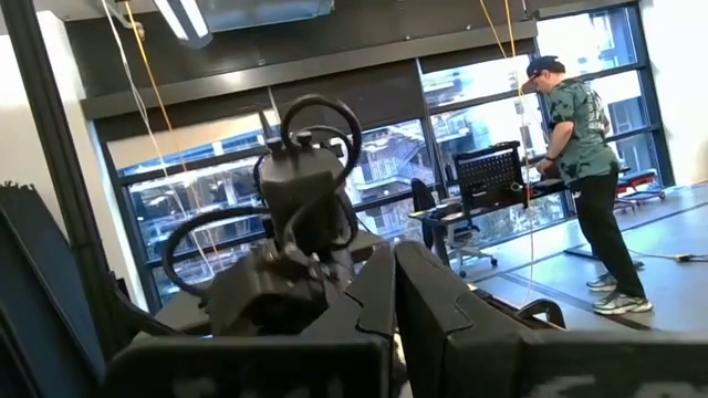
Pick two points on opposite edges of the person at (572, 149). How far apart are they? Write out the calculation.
Actual size ≈ 178.6 cm
Opposite edges: (549, 56), (615, 314)
Apparent size = sqrt((615 - 549)^2 + (314 - 56)^2) = 266 px
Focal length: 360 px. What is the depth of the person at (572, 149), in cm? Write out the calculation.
Distance from the camera = focal length * actual size / apparent size = 360 * 178.6 / 266 = 241.7 cm
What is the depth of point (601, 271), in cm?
283.2
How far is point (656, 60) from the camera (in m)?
4.249
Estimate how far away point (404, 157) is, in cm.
379.2
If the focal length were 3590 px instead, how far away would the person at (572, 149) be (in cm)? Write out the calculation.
Distance from the camera = focal length * actual size / apparent size = 3590 * 178.6 / 266 = 2410.4 cm
